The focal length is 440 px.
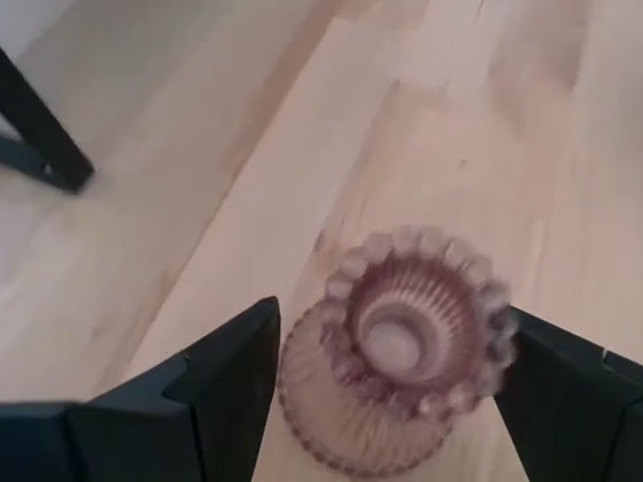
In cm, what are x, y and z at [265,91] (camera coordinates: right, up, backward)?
(-2.9, 7.8, -22.7)

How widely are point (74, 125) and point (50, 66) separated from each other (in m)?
0.04

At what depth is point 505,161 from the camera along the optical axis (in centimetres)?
21.3

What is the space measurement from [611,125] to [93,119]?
26.8 centimetres

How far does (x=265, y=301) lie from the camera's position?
103mm

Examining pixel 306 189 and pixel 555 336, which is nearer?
pixel 555 336

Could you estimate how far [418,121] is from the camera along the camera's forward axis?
22.2cm

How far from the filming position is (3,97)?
14.7 centimetres

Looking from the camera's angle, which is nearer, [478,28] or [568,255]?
[568,255]

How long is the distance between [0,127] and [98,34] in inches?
2.85

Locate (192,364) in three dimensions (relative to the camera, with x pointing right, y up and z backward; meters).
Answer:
(-0.021, -0.020, -0.071)

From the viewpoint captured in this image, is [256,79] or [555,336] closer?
[555,336]

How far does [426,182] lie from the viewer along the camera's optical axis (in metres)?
0.21

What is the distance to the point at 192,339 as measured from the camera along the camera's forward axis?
175 millimetres

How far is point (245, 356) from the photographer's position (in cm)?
7.9

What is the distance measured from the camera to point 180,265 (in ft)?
0.61

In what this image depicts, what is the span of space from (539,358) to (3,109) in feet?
0.58
